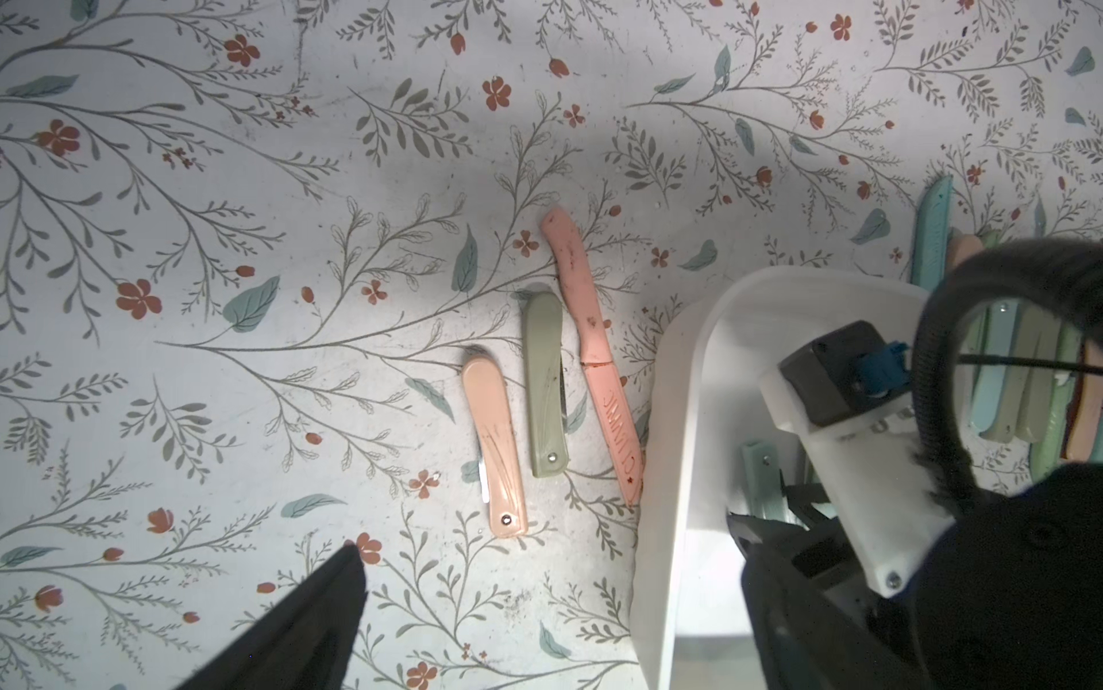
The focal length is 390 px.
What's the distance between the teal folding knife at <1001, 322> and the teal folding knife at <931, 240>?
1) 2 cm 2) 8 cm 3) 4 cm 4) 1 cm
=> 2
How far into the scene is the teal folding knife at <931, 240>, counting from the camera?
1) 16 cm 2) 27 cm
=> 2
